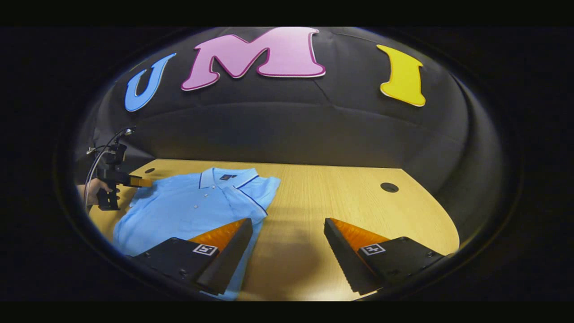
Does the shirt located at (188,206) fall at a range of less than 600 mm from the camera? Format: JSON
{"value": true}
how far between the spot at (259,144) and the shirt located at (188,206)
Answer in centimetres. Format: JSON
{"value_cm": 29.2}
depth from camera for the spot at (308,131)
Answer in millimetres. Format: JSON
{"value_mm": 399}
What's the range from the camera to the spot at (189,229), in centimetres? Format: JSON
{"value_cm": 19.1}
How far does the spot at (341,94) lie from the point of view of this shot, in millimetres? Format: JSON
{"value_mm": 314}
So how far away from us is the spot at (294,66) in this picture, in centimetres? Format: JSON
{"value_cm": 26.9}
